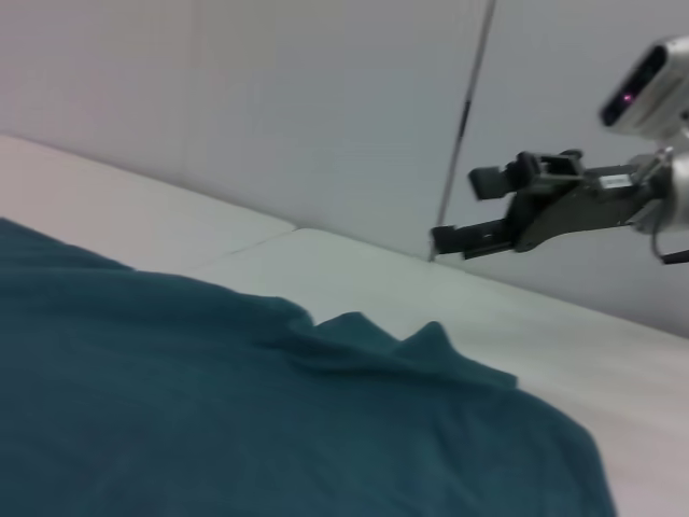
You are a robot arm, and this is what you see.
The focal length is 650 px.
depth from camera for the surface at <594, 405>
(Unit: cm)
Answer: about 52.0 cm
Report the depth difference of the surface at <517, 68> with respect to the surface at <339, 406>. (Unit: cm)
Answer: about 29.0 cm
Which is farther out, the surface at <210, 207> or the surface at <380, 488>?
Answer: the surface at <210, 207>
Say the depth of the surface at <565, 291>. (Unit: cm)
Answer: about 77.4 cm
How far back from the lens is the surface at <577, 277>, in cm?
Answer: about 76.5 cm
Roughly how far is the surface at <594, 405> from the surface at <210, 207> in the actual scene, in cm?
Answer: about 53.7 cm
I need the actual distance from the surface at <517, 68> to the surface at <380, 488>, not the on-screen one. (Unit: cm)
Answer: about 52.7 cm
